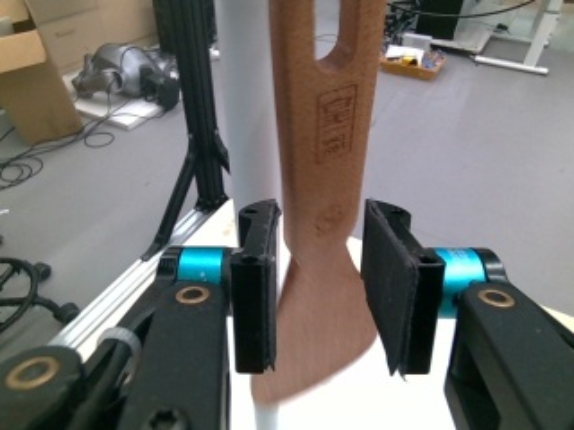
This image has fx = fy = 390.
The spot at (451, 171) and the spot at (438, 110): which of them is farther from the lens? -> The spot at (438, 110)
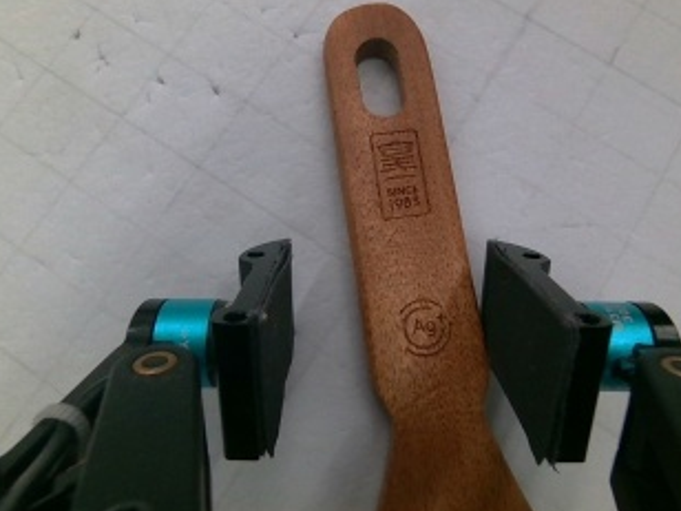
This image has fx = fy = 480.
The spot at (275, 268) and the spot at (580, 211): which of them is farther from the lens? -> The spot at (580, 211)
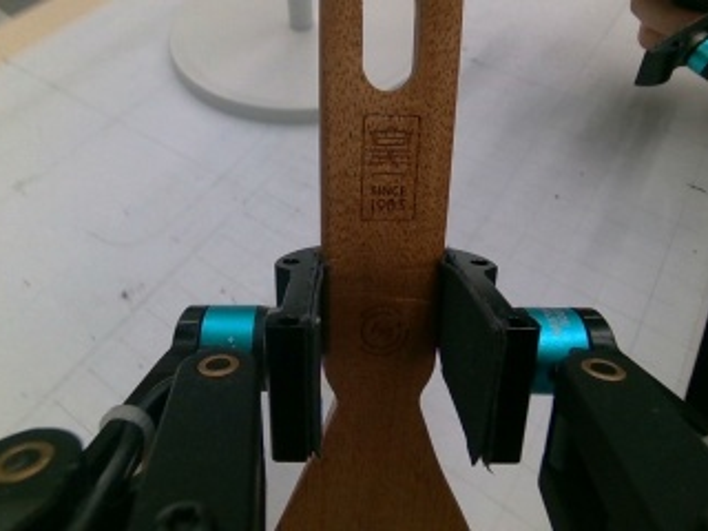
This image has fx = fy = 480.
The spot at (589, 357) and the spot at (231, 246): which of them is farther from the lens? -> The spot at (231, 246)
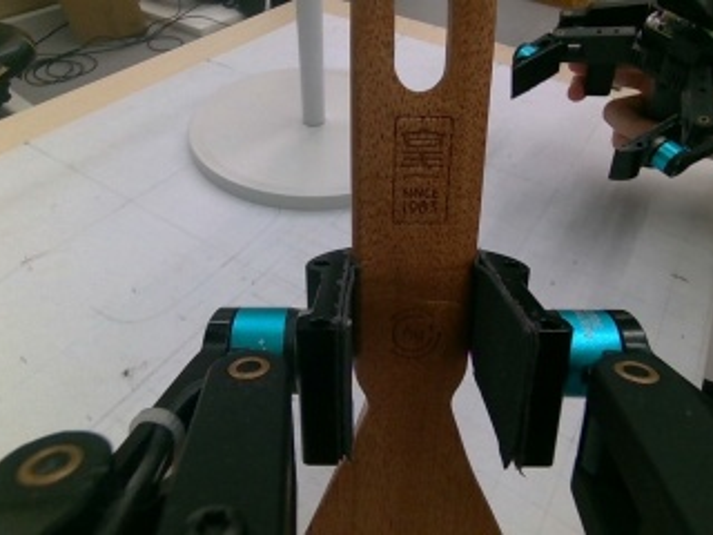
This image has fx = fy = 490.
The spot at (330, 101) and the spot at (221, 172): which of them is farther from the lens? -> The spot at (330, 101)
